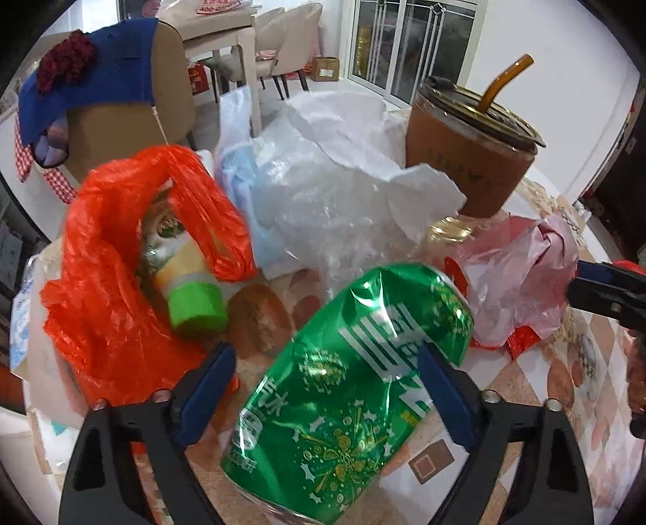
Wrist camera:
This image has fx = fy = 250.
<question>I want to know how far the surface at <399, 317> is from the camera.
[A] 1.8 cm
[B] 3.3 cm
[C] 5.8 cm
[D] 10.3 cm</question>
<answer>D</answer>
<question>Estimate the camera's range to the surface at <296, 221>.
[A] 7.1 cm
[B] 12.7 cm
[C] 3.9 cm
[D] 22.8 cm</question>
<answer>B</answer>
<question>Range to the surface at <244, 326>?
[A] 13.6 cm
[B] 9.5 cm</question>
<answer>A</answer>
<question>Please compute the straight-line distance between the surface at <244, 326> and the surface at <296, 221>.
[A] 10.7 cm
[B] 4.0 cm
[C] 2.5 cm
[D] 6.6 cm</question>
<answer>D</answer>
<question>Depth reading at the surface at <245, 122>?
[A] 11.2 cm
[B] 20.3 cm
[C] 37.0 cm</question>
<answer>A</answer>
